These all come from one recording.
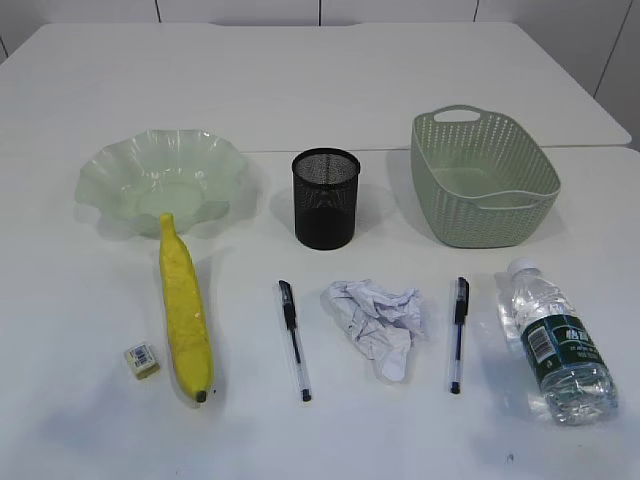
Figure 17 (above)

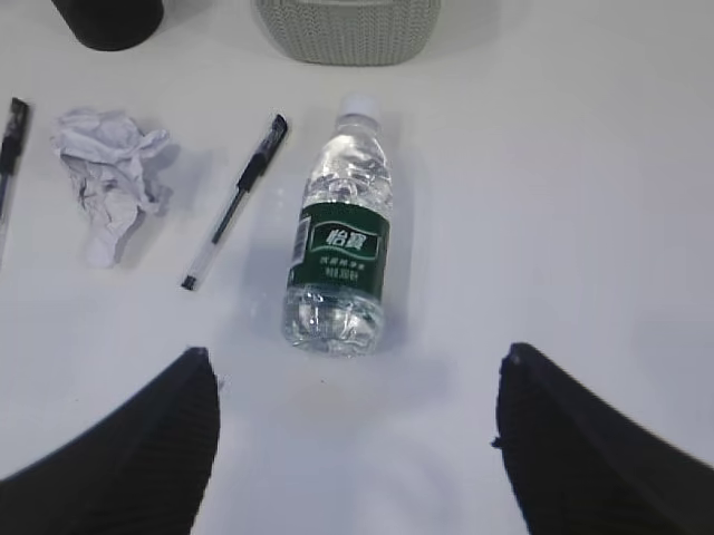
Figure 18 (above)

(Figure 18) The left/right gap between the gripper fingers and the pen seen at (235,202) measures 8 cm left.
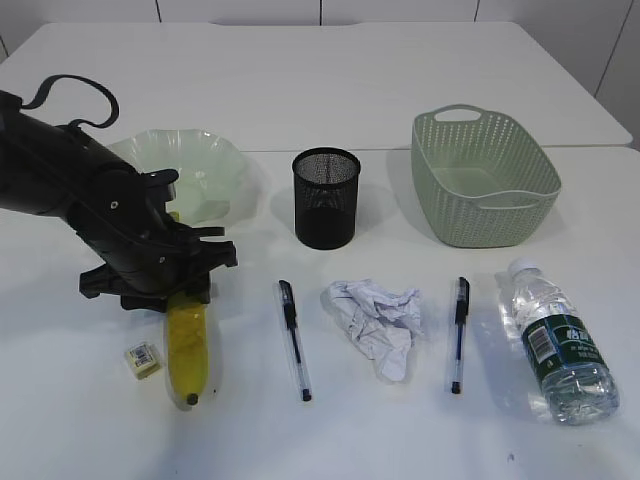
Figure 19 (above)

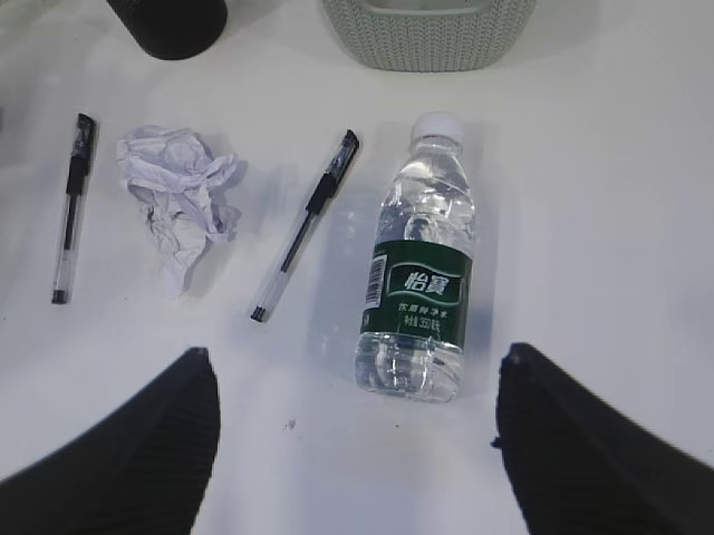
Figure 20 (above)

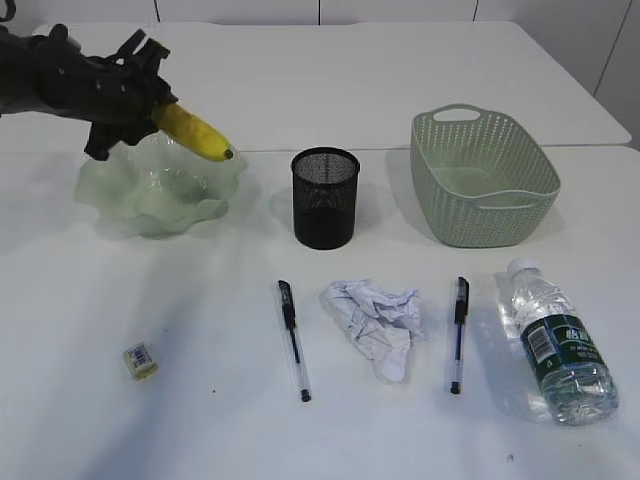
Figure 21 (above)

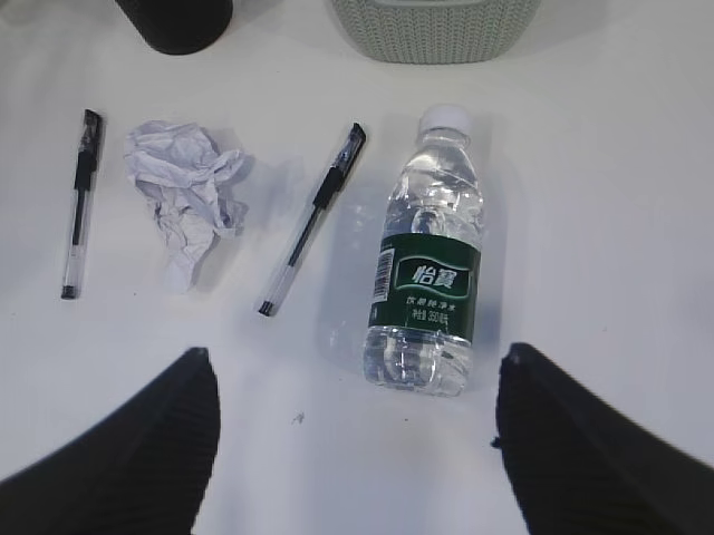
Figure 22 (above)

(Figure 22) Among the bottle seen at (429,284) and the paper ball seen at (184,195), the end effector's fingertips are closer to the bottle.
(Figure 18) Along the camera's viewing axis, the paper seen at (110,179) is 37 cm out.
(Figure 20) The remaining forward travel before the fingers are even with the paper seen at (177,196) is 24 cm.
